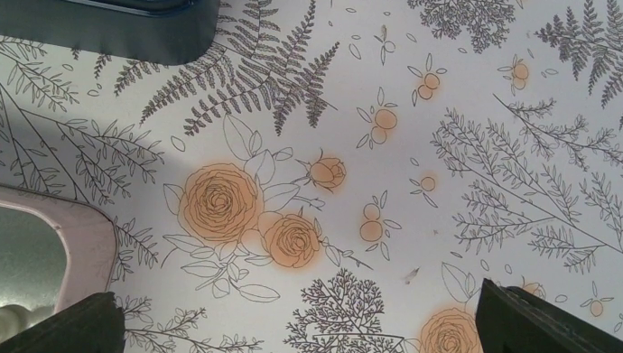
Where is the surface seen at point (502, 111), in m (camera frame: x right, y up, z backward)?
(0.113, 0.039, -0.233)

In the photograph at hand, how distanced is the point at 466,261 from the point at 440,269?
0.02m

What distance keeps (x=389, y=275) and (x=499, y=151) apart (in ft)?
0.33

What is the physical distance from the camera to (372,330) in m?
0.20

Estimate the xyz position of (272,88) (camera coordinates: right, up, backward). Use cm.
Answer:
(-2.1, 4.6, -20.2)

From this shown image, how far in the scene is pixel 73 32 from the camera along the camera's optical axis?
0.531ft

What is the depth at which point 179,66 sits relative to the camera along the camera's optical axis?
0.19m

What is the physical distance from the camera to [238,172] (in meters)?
0.19

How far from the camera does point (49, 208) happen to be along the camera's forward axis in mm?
133

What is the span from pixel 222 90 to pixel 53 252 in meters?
0.11

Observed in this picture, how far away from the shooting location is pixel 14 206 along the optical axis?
0.394 ft

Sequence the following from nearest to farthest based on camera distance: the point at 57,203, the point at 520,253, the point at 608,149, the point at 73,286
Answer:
1. the point at 73,286
2. the point at 57,203
3. the point at 520,253
4. the point at 608,149

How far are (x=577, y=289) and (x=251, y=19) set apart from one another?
0.24 meters

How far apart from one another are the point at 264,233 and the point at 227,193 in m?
0.03

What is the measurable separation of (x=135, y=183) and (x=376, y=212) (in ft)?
0.40

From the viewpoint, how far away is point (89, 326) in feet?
0.27

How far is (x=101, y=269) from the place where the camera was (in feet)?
0.52

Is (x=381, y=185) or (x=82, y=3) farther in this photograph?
(x=381, y=185)

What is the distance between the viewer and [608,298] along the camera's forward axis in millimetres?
239

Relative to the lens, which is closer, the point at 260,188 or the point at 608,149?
the point at 260,188

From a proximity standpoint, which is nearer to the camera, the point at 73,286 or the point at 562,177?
the point at 73,286

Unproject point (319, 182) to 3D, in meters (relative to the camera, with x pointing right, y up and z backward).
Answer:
(0.004, -0.003, -0.203)

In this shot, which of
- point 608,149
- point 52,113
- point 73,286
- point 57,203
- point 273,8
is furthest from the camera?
point 608,149
